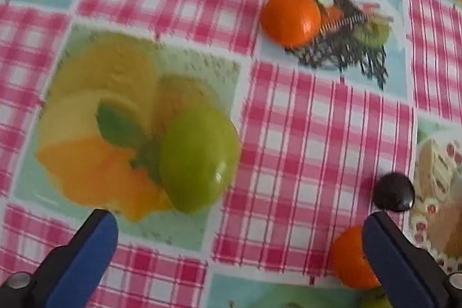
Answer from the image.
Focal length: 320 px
For a 0.1 m opening, is the round green fruit narrow enough? True or false?
=> True
How far does the round green fruit lie from the point of view of this shot?
=> 0.148 m
